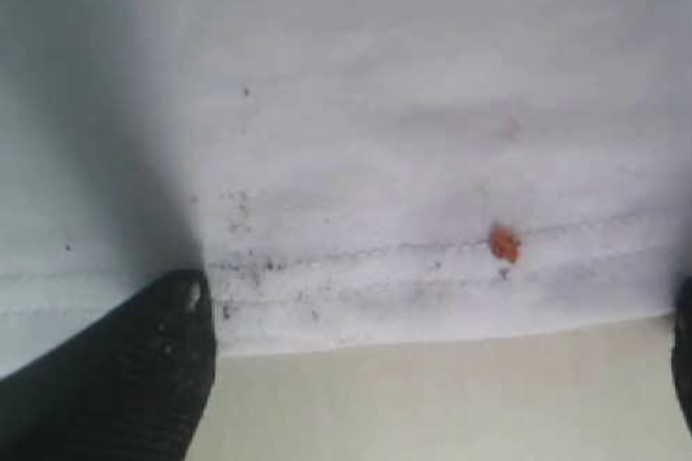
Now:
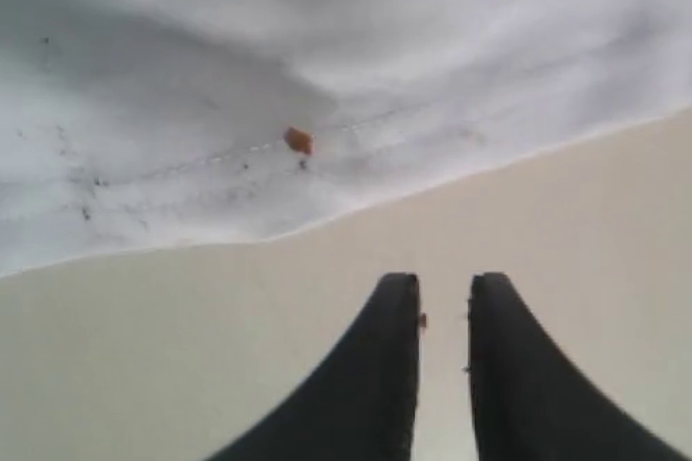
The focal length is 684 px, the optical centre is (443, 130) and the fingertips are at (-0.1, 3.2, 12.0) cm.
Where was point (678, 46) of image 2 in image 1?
out of view
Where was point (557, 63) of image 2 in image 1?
out of view
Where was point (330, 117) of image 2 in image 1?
[546, 217]
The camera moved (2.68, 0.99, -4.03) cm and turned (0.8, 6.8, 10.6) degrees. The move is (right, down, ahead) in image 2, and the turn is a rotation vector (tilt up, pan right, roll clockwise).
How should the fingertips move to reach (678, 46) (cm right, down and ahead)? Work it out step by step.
In image 1: out of view, so can't triangulate
Depth by eye ≈ 17.6 cm
Right of the camera = (x - centre x) · depth / focal length = (678 - 443) · 17.6 / 684 = 6.0 cm
Down from the camera = (y - centre y) · depth / focal length = (46 - 130) · 17.6 / 684 = -2.2 cm
Offset = (right, down, depth) - fingertips = (6.0, -2.2, 17.6) - (-0.1, 3.2, 12.0) = (6.1, -5.4, 5.6) cm
Between the fingers? no
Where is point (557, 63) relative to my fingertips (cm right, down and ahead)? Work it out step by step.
In image 1: out of view, so can't triangulate
Depth by eye ≈ 16.9 cm
Right of the camera = (x - centre x) · depth / focal length = (557 - 443) · 16.9 / 684 = 2.8 cm
Down from the camera = (y - centre y) · depth / focal length = (63 - 130) · 16.9 / 684 = -1.7 cm
Offset = (right, down, depth) - fingertips = (2.8, -1.7, 16.9) - (-0.1, 3.2, 12.0) = (2.9, -4.9, 4.9) cm
Between the fingers? no
